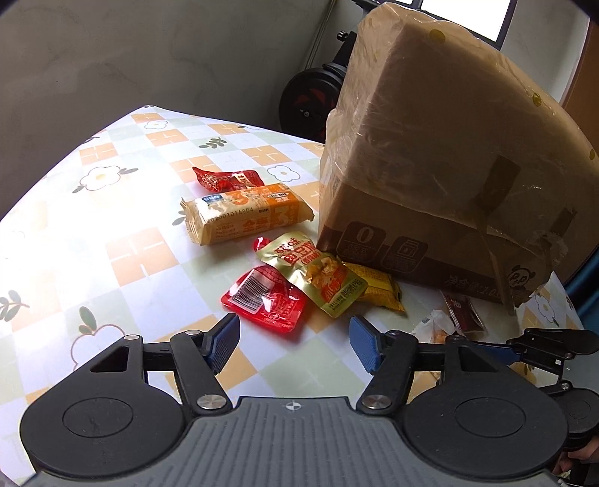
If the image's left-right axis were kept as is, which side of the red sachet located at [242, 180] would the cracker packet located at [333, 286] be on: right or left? right
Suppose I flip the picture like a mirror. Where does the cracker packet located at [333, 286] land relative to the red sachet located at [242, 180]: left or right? left
